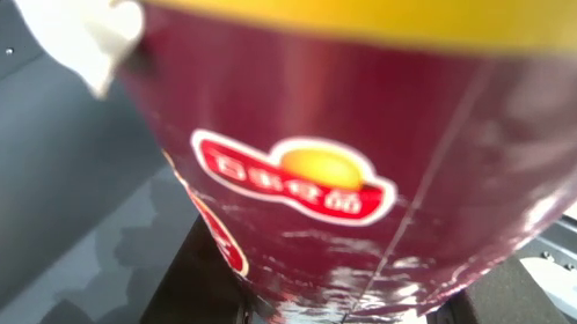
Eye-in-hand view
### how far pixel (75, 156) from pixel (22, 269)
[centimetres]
8.1 cm

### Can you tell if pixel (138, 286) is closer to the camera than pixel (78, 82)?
yes

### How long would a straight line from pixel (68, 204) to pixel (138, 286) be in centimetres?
7.6 cm

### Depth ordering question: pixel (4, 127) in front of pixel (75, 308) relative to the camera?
no

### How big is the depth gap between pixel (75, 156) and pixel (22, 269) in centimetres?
4.2 cm

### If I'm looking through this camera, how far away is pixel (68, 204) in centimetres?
25.6 cm

